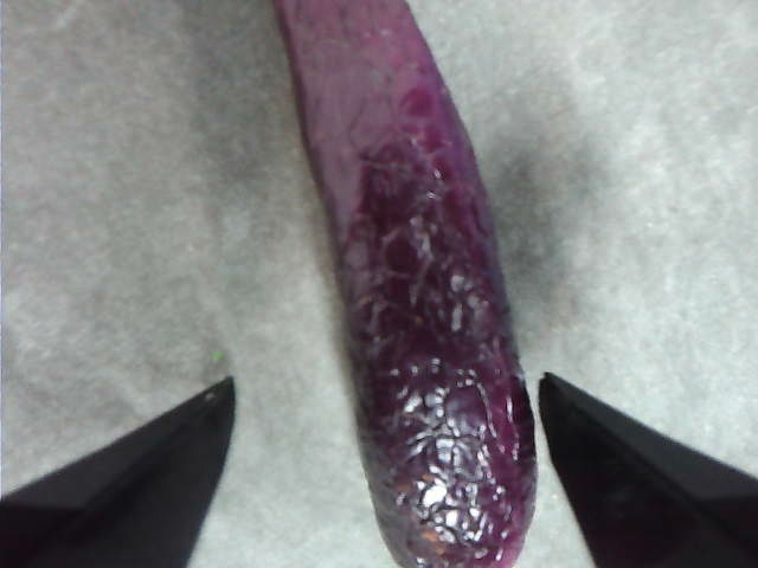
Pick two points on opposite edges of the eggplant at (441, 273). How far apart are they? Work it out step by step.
Actual span ~ 3.4 cm
Endpoints: (340, 293), (498, 263)
Apparent span = sqrt((498 - 340)**2 + (293 - 263)**2) = 161 px
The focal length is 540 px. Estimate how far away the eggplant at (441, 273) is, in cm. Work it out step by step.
Depth = focal length * actual span / apparent span = 540 * 3.4 / 161 = 11.4 cm
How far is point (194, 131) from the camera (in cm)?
13.5
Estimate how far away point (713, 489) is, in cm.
7.2
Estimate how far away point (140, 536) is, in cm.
7.6
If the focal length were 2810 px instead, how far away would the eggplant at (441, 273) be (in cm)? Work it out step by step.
Depth = focal length * actual span / apparent span = 2810 * 3.4 / 161 = 59.3 cm
